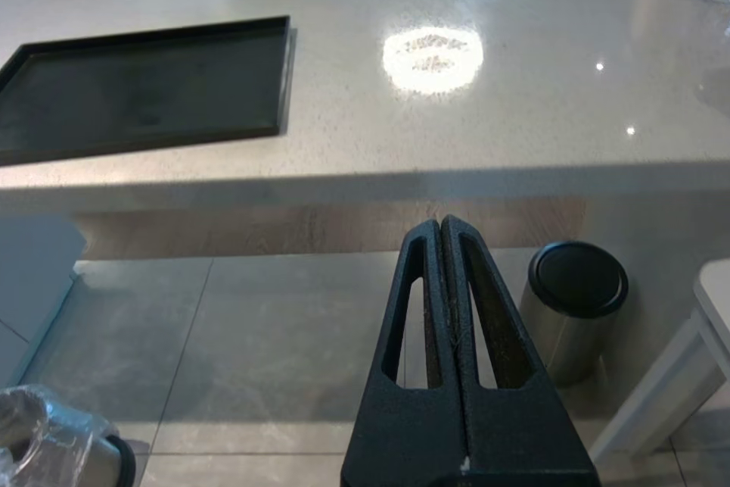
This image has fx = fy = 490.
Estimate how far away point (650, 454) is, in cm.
105.2
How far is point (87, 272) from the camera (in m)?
1.461
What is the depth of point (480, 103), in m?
0.514
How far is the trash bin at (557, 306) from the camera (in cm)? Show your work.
Actual size ≈ 18.5 cm
Endpoints: (523, 292), (609, 329)
Apparent size = √((609 − 523)² + (329 − 292)²) = 94 px
Distance from the camera = focal length × actual size / apparent size = 490 × 18.5 / 94 = 96.4 cm
